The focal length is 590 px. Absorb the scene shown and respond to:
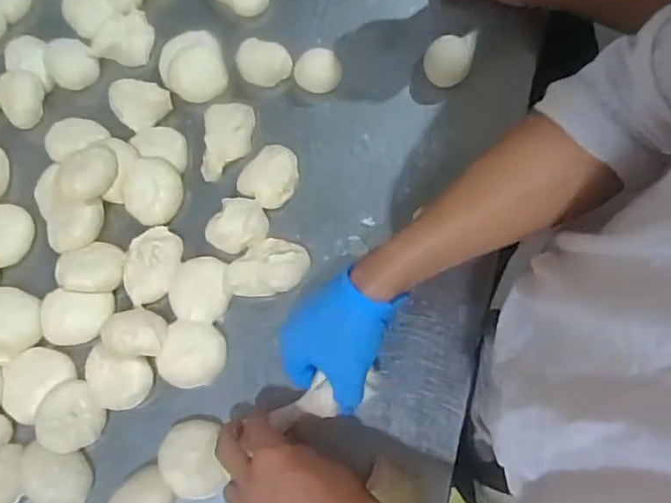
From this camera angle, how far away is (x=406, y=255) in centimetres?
42.7

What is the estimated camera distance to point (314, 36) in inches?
25.51

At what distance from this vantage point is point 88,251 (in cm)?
55.4

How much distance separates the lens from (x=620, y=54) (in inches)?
14.35

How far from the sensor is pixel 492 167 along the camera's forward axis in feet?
1.344

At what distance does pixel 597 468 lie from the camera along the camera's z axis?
0.301 metres

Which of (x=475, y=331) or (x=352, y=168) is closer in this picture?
(x=475, y=331)

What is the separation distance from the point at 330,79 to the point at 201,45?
0.145 meters

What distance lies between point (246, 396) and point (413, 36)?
1.384ft

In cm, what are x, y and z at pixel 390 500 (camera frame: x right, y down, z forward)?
(4.5, 20.3, 48.9)

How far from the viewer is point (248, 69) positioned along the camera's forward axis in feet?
2.032

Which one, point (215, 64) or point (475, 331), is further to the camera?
point (215, 64)

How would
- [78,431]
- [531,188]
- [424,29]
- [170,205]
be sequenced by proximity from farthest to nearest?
[424,29], [170,205], [78,431], [531,188]

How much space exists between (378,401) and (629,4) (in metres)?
0.438

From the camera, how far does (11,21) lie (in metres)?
0.654

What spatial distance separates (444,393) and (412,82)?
1.048 ft

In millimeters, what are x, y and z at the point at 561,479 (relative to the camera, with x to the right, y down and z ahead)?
(124, 125, 332)

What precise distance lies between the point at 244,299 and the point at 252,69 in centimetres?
24.8

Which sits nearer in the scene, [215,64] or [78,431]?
[78,431]

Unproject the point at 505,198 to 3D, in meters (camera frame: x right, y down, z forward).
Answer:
(0.115, -0.037, 0.402)

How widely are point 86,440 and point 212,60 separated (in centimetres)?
39.5

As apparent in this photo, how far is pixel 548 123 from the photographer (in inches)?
15.39

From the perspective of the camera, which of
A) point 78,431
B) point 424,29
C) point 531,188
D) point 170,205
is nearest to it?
point 531,188
